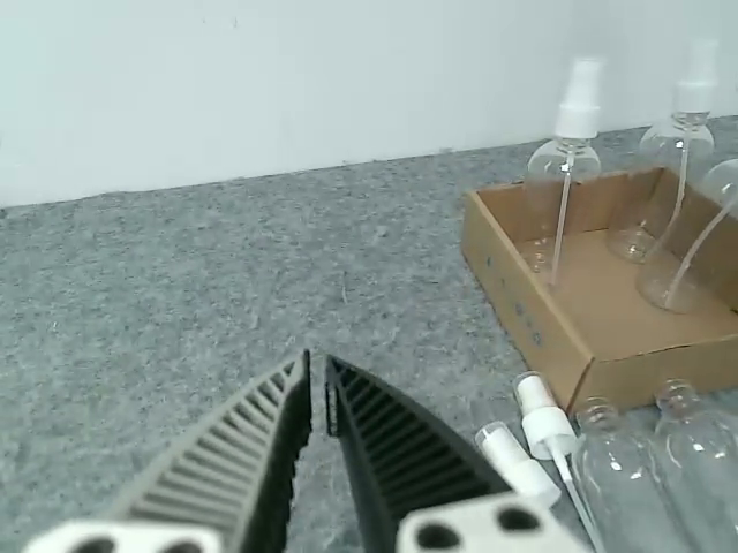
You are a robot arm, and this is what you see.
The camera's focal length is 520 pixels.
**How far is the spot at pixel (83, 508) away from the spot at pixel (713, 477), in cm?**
30.5 centimetres

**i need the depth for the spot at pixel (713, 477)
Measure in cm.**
25.5 centimetres

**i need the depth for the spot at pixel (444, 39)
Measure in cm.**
44.5 centimetres

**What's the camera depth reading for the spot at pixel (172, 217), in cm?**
42.9 centimetres

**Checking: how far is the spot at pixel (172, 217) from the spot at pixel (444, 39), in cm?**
27.4 centimetres

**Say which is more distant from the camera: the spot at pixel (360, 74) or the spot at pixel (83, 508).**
the spot at pixel (360, 74)

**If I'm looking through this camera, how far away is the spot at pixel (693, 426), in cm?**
27.6 centimetres

